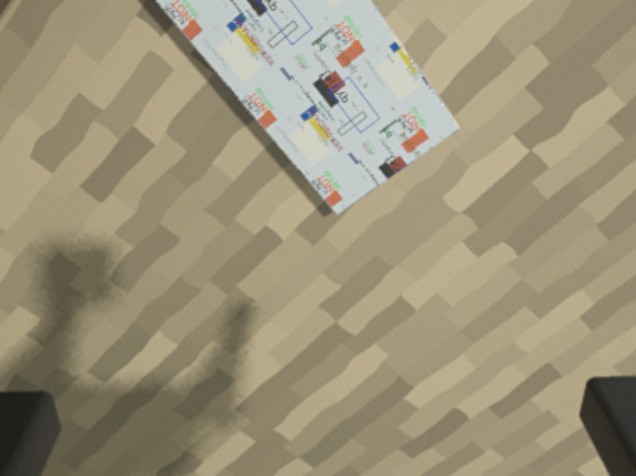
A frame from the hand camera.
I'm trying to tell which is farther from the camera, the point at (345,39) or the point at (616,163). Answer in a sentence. The point at (616,163) is further away.
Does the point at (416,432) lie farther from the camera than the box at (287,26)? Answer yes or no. yes
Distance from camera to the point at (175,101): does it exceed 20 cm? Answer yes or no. yes
